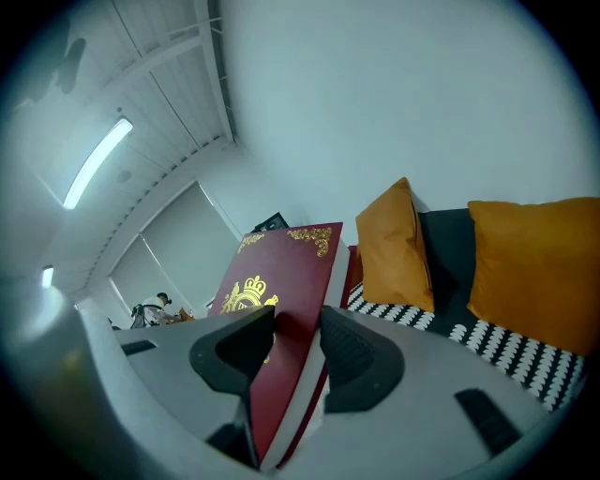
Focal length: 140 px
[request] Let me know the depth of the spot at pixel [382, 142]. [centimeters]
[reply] 48.2 cm
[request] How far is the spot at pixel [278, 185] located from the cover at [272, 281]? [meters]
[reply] 2.132 m
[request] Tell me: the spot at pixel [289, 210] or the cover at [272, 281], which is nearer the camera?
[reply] The cover at [272, 281]
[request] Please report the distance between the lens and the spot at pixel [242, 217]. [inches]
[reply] 92.7 in
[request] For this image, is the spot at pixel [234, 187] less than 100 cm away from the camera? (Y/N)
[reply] N
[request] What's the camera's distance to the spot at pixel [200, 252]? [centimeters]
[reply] 230.5 cm
